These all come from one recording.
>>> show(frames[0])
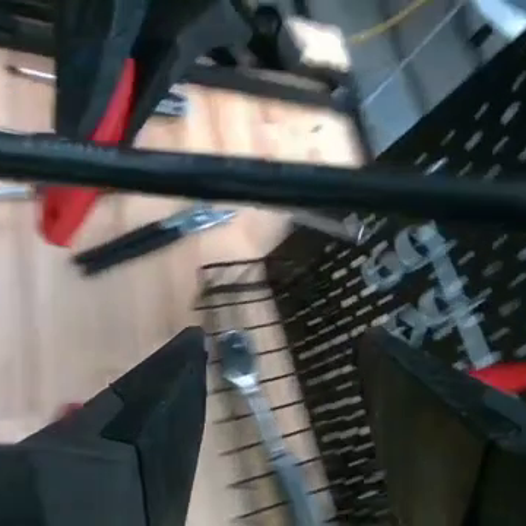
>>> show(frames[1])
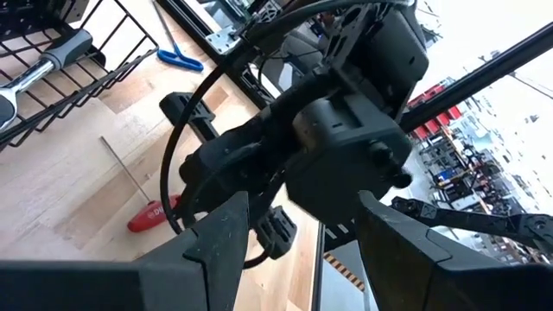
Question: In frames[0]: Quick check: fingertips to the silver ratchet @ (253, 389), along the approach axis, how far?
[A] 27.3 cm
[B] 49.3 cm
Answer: A

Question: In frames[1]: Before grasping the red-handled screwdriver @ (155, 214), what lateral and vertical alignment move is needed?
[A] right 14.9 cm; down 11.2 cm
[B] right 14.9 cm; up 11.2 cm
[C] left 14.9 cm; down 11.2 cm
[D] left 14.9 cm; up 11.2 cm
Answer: C

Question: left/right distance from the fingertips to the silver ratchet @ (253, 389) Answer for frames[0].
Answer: left 0.3 cm

